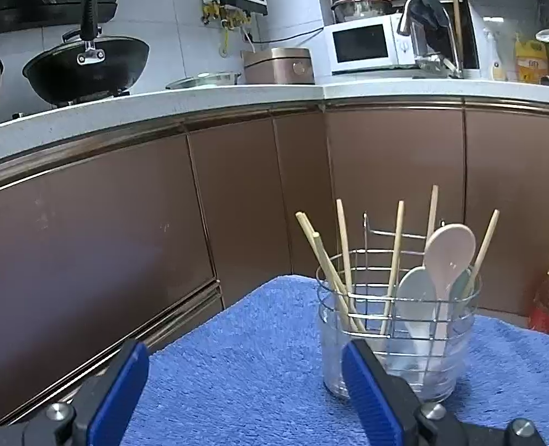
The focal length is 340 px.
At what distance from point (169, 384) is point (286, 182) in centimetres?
64.4

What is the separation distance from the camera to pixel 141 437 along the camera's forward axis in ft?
0.89

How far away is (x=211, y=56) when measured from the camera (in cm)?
138.1

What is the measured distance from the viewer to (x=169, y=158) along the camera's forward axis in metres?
0.57

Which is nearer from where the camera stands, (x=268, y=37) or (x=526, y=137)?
(x=526, y=137)

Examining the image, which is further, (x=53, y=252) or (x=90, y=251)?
(x=90, y=251)

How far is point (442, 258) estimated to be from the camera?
0.823 feet

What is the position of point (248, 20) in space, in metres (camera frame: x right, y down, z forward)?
(-0.110, -1.027, 1.487)

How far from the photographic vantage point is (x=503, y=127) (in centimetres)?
76.6

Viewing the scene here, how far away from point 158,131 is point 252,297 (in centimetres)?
32.0

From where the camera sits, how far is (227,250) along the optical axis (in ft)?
2.35

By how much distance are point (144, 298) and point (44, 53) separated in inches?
22.21

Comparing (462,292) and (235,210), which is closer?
(462,292)

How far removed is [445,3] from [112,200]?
1731 millimetres

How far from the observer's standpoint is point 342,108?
1025mm

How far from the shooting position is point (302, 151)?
961 millimetres

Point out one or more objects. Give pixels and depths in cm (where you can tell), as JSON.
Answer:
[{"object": "wire utensil holder", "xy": [397, 323]}, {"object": "pale pink rice spoon", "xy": [449, 251], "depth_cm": 24.8}, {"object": "white spoon", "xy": [413, 293]}]

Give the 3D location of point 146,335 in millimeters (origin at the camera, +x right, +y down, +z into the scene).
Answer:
(-221, 192, 532)
